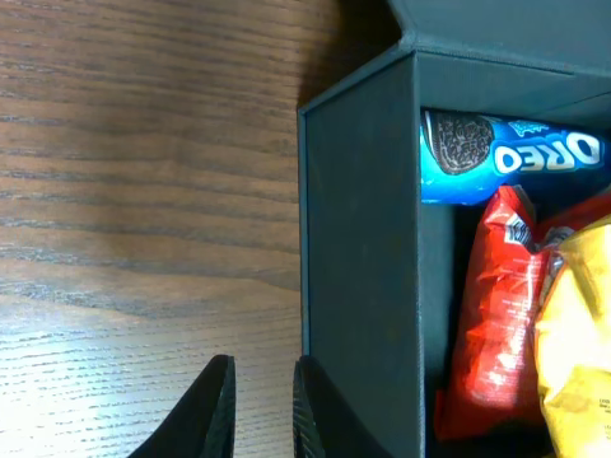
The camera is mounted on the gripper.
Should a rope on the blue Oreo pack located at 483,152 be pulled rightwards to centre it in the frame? no
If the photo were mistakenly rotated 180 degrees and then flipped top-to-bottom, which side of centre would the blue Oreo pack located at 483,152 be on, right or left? left
